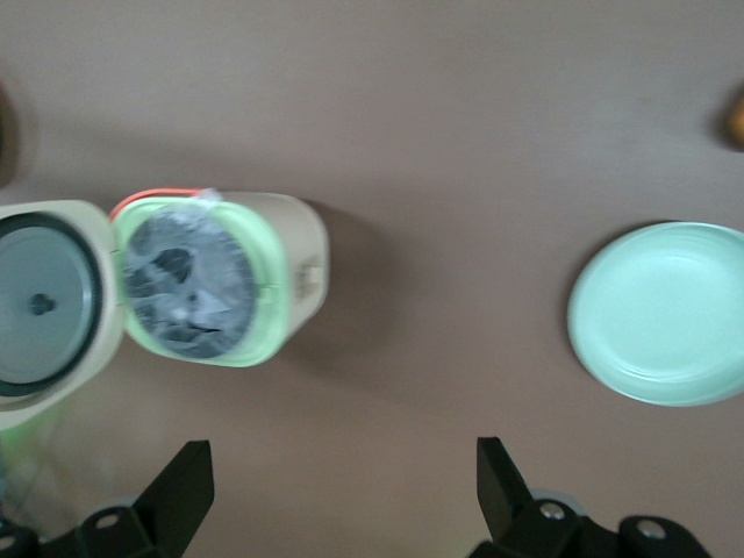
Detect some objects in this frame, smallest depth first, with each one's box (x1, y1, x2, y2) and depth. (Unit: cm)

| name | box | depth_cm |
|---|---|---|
| clear plastic bag | [123, 193, 256, 359] | 39.7 |
| light turquoise plate | [568, 222, 744, 406] | 47.8 |

